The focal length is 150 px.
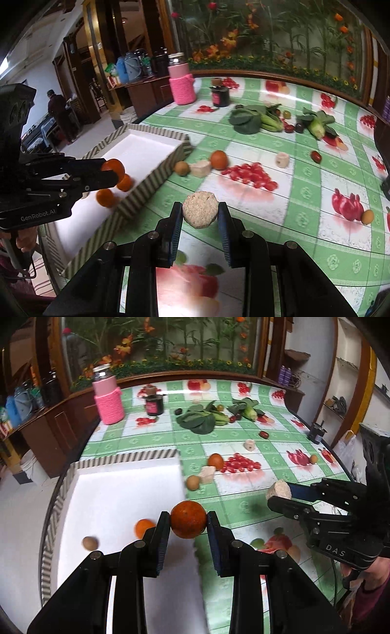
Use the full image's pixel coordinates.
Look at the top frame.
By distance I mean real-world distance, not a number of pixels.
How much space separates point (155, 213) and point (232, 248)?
0.159 m

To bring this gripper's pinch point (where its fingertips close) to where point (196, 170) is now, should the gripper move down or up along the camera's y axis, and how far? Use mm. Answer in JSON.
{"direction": "up", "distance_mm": 31}

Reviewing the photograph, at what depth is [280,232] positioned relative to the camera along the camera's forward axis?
15.7cm

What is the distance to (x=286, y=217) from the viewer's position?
17.1 centimetres

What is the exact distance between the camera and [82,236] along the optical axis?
17.7cm

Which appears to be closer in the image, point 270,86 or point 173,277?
point 173,277

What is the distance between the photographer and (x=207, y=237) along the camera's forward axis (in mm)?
171

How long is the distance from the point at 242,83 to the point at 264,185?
17.18 inches

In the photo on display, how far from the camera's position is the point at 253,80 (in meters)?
0.448

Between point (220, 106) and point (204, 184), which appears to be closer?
point (204, 184)

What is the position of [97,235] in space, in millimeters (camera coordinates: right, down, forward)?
(-134, 89, 149)

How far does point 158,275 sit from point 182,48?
1.610m

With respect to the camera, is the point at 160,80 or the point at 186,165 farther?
the point at 160,80

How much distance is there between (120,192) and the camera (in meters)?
0.238

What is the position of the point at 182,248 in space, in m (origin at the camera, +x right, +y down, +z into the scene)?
(-0.020, 0.098, 0.163)

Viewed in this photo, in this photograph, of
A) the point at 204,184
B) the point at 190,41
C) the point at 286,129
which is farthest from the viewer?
the point at 190,41

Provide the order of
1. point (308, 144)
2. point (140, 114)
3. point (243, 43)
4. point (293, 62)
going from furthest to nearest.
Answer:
point (140, 114) → point (243, 43) → point (293, 62) → point (308, 144)

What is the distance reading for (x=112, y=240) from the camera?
6.85 inches

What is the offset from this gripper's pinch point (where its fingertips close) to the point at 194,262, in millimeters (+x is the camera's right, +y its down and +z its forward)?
(-7, 73, 20)

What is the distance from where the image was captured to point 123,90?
1691mm

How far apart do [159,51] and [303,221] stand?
68.72 inches

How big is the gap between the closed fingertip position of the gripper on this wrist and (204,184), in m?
0.105

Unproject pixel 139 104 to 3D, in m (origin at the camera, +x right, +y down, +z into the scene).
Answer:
(-0.674, -0.723, 1.513)

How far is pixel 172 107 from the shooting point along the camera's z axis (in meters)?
0.487

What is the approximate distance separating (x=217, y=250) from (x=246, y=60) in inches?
52.12

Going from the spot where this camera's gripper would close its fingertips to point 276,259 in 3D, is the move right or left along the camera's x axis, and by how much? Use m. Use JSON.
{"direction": "right", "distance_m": 0.040}

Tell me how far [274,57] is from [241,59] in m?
0.288
